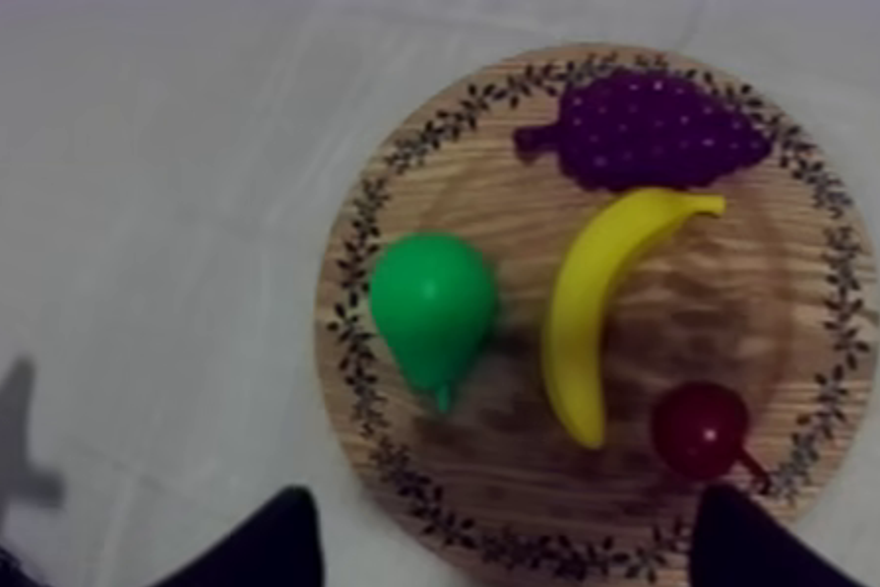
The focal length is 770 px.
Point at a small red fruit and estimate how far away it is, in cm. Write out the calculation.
Pixel: (703, 424)
Edges: (650, 431), (746, 434)
Span in pixels = sqrt((746 - 650)^2 + (434 - 431)^2) = 96 px
True span ≈ 4.6 cm
Distance from the camera = focal length * true span / span in pixels = 770 * 4.6 / 96 = 36.9 cm
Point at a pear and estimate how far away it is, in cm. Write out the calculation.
Pixel: (430, 306)
Edges: (395, 362), (465, 241)
Span in pixels = sqrt((465 - 395)^2 + (362 - 241)^2) = 140 px
True span ≈ 6.9 cm
Distance from the camera = focal length * true span / span in pixels = 770 * 6.9 / 140 = 38.0 cm
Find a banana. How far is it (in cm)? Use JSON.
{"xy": [597, 296], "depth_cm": 37.0}
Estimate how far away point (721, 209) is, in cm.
39.0
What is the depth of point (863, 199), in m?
0.395
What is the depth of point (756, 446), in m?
0.378
